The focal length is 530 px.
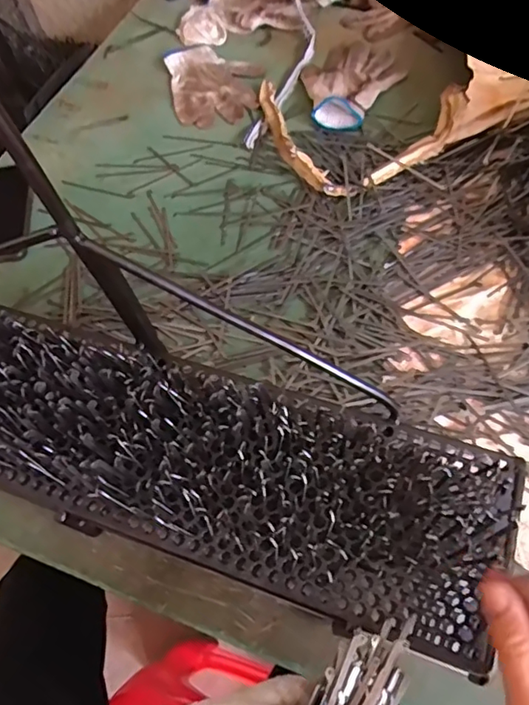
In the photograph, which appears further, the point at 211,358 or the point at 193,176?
the point at 193,176

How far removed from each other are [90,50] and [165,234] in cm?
44.9

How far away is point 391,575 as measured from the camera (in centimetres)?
35.1

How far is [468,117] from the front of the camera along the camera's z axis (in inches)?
26.20

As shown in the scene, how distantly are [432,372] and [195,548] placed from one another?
287 mm

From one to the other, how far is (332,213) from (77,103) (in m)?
0.44

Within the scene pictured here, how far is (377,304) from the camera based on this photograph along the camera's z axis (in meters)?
0.57

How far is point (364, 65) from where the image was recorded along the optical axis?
30.78 inches

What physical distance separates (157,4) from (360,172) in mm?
556

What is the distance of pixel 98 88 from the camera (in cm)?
81.6

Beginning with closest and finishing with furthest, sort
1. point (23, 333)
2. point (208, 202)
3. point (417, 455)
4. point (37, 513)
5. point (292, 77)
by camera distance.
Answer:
point (417, 455), point (23, 333), point (37, 513), point (208, 202), point (292, 77)

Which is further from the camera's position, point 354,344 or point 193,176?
point 193,176

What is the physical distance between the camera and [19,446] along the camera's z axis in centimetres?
37.1

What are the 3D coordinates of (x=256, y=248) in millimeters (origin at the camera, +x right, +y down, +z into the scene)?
(-10, -123, 626)

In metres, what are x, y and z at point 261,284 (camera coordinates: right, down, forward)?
(-0.004, -0.077, 0.596)

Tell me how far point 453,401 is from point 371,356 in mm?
88

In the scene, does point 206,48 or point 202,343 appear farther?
point 206,48

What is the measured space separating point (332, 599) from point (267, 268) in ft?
1.21

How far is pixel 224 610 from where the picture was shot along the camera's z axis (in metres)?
0.43

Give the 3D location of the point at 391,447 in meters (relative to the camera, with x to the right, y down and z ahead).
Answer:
(0.093, 0.069, 0.388)

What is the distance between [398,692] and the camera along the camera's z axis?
29.3 centimetres

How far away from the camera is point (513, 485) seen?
37.0 cm

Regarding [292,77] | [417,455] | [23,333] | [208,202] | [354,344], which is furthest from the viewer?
[292,77]
